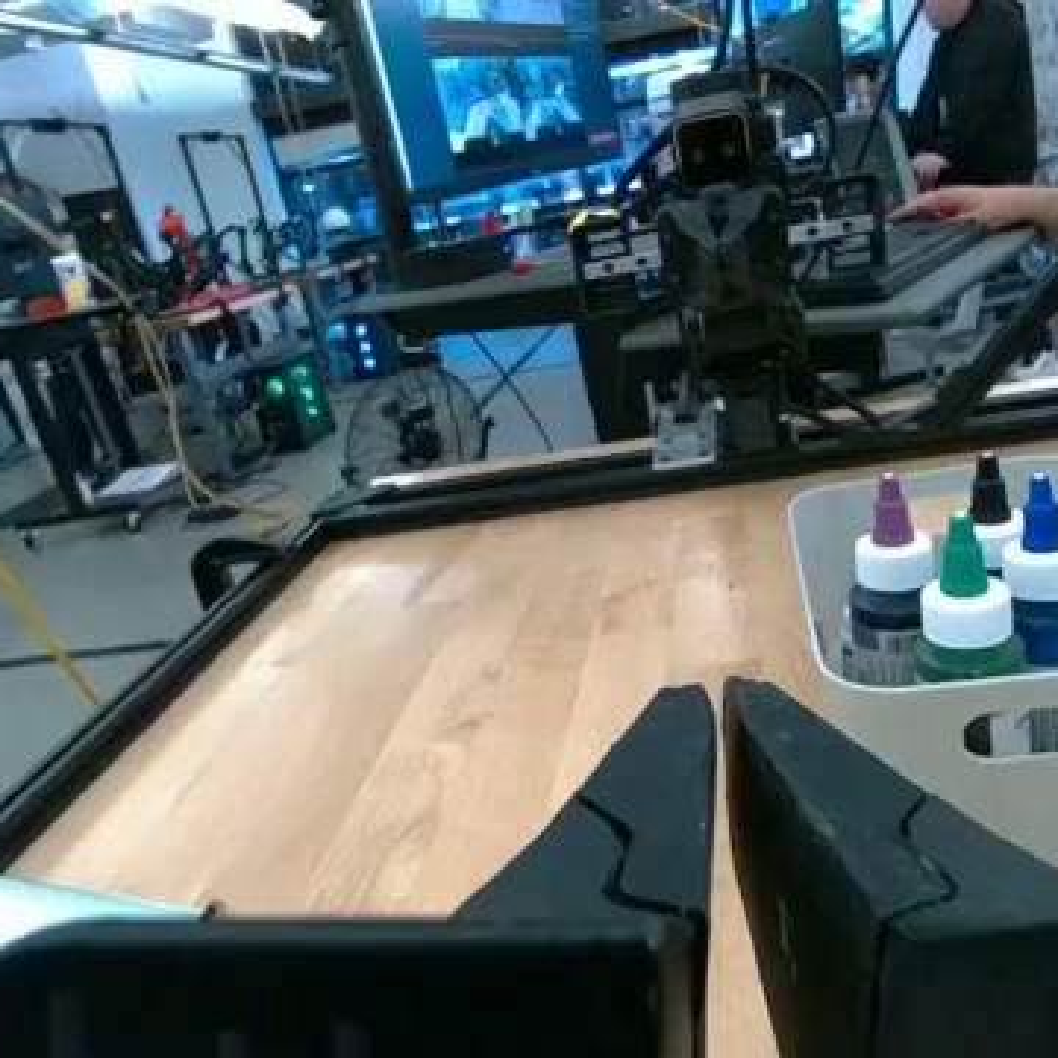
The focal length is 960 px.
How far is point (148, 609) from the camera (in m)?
3.26
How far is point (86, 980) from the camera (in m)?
0.04
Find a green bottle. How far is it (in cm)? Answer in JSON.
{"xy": [974, 648], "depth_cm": 31.1}
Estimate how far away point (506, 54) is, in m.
1.47
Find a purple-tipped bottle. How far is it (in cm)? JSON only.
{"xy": [883, 630], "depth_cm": 34.7}
